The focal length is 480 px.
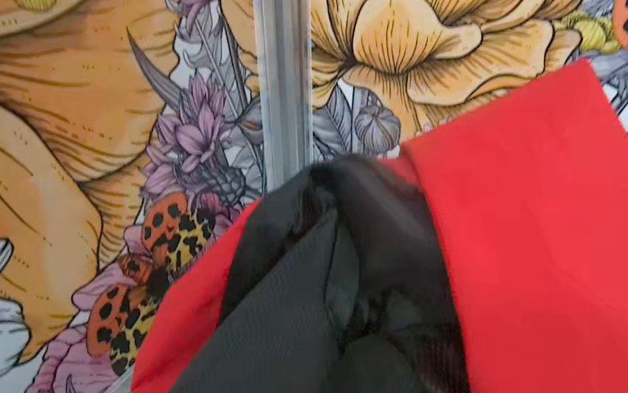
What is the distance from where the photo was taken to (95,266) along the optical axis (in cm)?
38.7

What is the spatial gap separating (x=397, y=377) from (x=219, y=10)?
0.363m

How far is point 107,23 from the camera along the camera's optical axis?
0.360 m

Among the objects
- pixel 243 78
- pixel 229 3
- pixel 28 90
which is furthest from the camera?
pixel 243 78

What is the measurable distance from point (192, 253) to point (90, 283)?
0.110 metres

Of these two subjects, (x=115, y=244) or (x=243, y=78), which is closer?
(x=115, y=244)

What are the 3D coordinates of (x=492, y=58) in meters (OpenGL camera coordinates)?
(0.166, 0.117, -0.438)

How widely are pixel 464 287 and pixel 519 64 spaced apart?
1.057ft

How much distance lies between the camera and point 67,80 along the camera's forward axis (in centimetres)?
34.3

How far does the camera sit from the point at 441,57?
18.21 inches

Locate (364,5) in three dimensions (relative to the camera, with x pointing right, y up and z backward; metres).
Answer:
(0.053, 0.165, -0.483)

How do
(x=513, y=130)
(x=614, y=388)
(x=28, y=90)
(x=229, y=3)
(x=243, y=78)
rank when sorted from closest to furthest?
(x=614, y=388)
(x=513, y=130)
(x=28, y=90)
(x=229, y=3)
(x=243, y=78)

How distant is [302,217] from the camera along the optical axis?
0.252m

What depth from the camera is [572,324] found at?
5.99 inches

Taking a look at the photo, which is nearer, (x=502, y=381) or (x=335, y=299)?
(x=502, y=381)

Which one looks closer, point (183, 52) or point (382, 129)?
point (183, 52)

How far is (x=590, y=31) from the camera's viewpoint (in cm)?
38.8

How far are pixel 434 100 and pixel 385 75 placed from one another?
5.5cm

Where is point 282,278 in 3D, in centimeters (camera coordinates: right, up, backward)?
(-1.2, -3.6, -22.4)

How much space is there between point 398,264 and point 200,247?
30.7 centimetres

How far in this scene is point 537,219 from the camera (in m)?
0.178

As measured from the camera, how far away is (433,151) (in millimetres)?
220

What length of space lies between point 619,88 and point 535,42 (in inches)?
3.22
